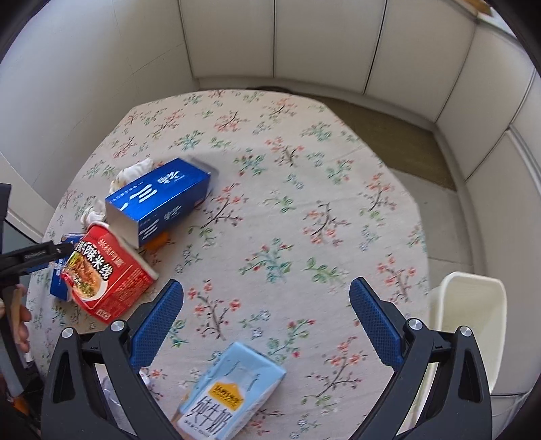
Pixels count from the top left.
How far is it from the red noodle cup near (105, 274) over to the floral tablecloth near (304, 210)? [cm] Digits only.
22.4

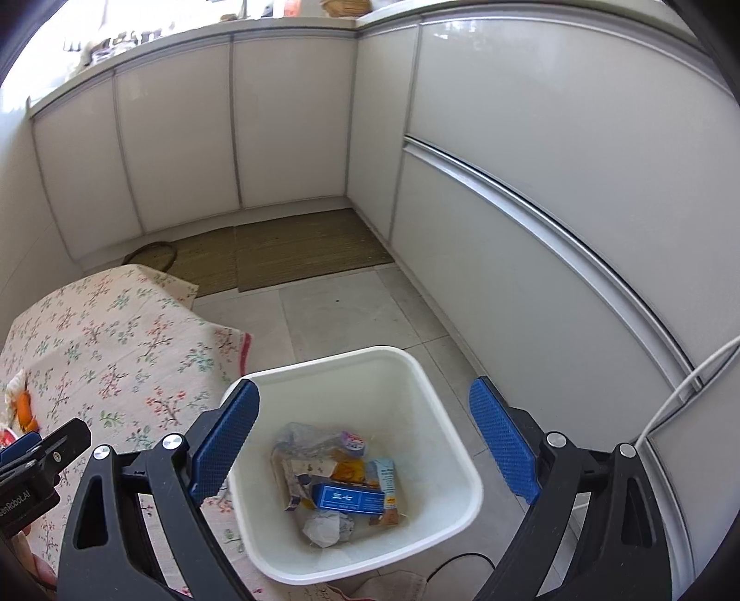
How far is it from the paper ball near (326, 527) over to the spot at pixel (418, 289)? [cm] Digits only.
63.4

